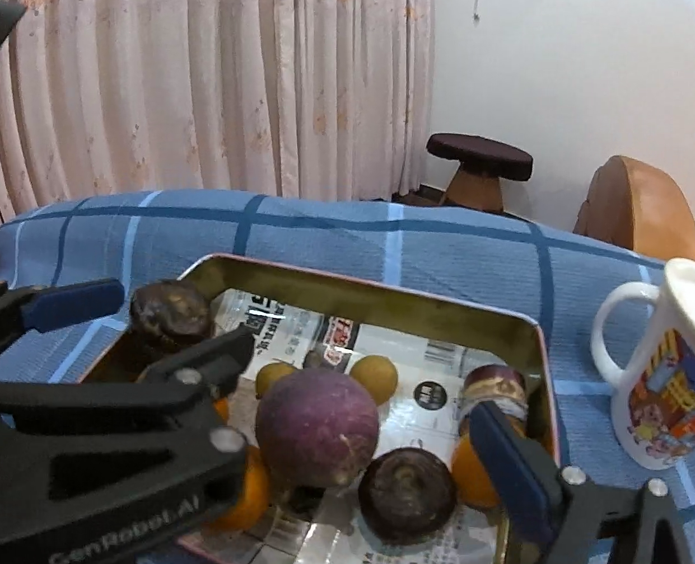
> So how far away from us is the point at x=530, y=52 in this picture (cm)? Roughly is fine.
158
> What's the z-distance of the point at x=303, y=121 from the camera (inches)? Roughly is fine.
55
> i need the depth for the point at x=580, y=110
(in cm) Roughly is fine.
157
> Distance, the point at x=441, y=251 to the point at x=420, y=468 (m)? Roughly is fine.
0.14
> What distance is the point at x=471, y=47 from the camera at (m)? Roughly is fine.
1.79
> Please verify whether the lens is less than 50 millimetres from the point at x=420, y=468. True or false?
False
